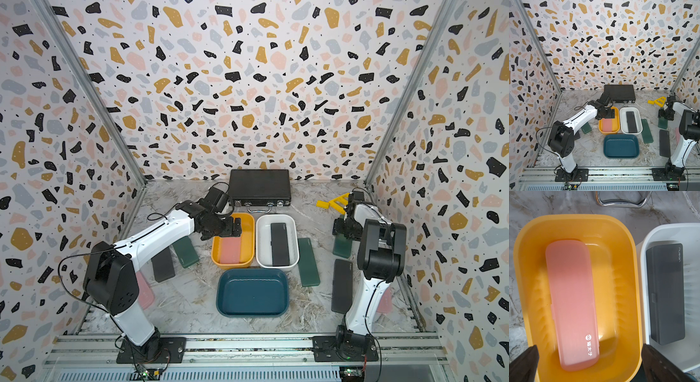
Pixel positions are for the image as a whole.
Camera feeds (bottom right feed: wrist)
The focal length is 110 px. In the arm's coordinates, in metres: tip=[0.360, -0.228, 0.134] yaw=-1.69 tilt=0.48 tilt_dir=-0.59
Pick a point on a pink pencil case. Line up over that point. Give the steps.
Pink pencil case: at (572, 303)
Spot straight below the gripper: (577, 318)
Error right in the image ≈ -0.008 m
Error up in the image ≈ 0.026 m
Image right, in the arm's axes = (cos(yaw), sin(yaw)) = (cos(-1.69), sin(-1.69)) = (-0.119, -0.993)
Image up, in the arm's axes = (-sin(yaw), cos(yaw)) = (0.993, -0.119)
Move = error right × image right + error up × image up = -0.008 × (-0.119, -0.993) + 0.026 × (0.993, -0.119) = (0.027, 0.005) m
New position = tip + move = (0.360, -0.228) + (0.027, 0.005) = (0.387, -0.223) m
Length of the move = √(0.027² + 0.005²) = 0.027 m
Lined up before moving (within 0.02 m)? 0.027 ≥ 0.02, so no
